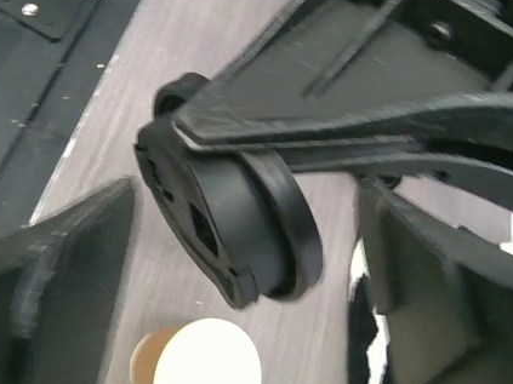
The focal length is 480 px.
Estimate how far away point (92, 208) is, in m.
0.116
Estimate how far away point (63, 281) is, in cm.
9.5
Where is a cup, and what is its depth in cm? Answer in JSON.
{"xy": [197, 373], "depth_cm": 34.9}
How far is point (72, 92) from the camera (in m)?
0.449
